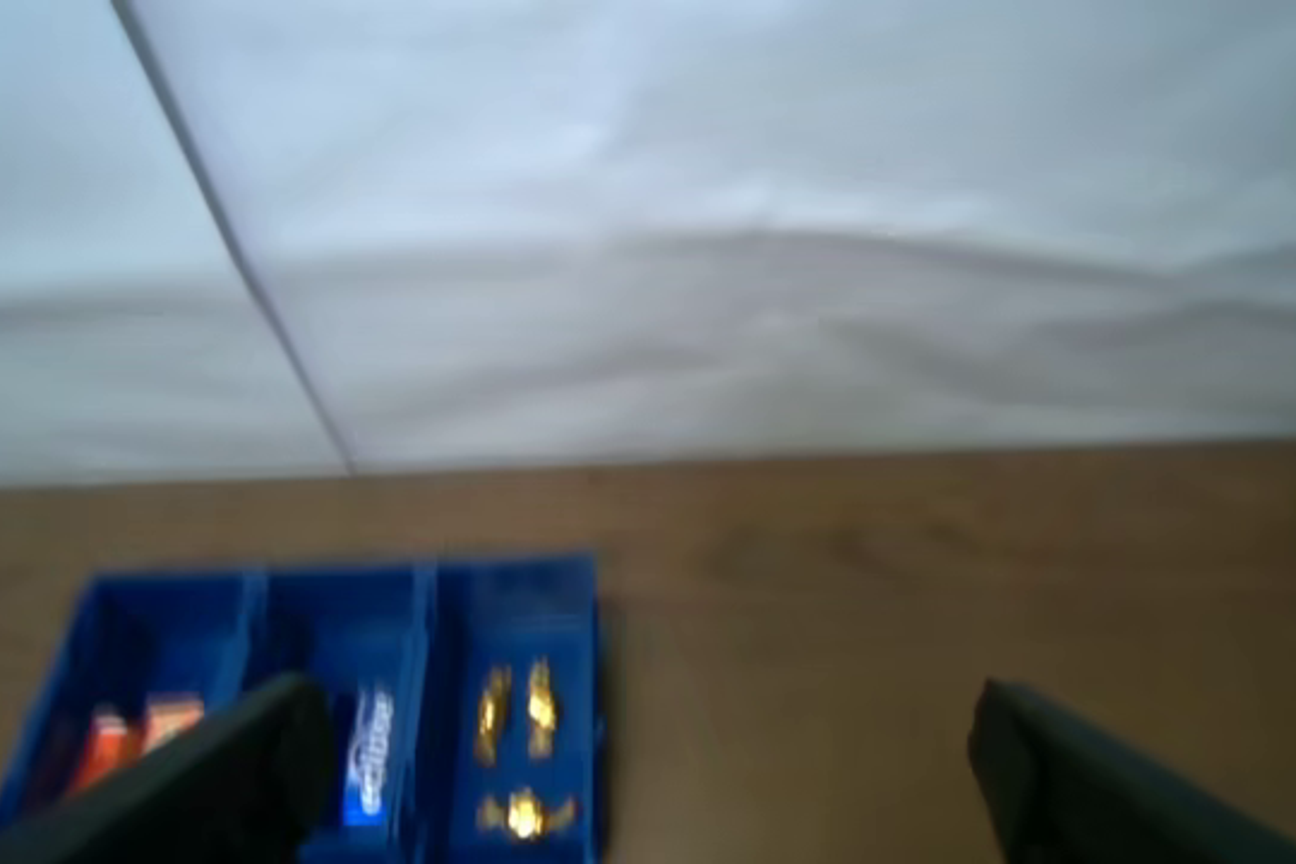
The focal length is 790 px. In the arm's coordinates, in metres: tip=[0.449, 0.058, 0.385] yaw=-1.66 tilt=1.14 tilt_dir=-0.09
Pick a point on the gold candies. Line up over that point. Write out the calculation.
Gold candies: pixel (541, 711)
Going straight down, the gripper lands: below the picture
Offset right in the picture ~ -0.078 m
Offset up in the picture ~ 0.118 m
Picture right, in the arm's axes = (cos(yaw), sin(yaw)) = (cos(-1.66), sin(-1.66)) = (-0.089, -0.996)
Picture up, in the arm's axes = (-sin(yaw), cos(yaw)) = (0.996, -0.089)
Move = offset right * picture right + offset up * picture up = -0.078 * (-0.089, -0.996) + 0.118 * (0.996, -0.089) = (0.124, 0.067) m
New position = tip + move = (0.449, 0.058) + (0.124, 0.067) = (0.573, 0.125) m
Length of the move = sqrt(0.124**2 + 0.067**2) = 0.141 m
Lined up before moving (within 0.02 m)? 0.141 >= 0.02, so no
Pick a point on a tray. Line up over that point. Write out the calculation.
Tray: pixel (339, 598)
Going straight down, the gripper lands: below the picture
Offset right in the picture ~ -0.201 m
Offset up in the picture ~ 0.169 m
Picture right, in the arm's axes = (cos(yaw), sin(yaw)) = (cos(-1.66), sin(-1.66)) = (-0.089, -0.996)
Picture up, in the arm's axes = (-sin(yaw), cos(yaw)) = (0.996, -0.089)
Move = offset right * picture right + offset up * picture up = -0.201 * (-0.089, -0.996) + 0.169 * (0.996, -0.089) = (0.186, 0.185) m
New position = tip + move = (0.449, 0.058) + (0.186, 0.185) = (0.635, 0.243) m
Length of the move = sqrt(0.186**2 + 0.185**2) = 0.262 m
Lined up before moving (within 0.02 m)? 0.262 >= 0.02, so no
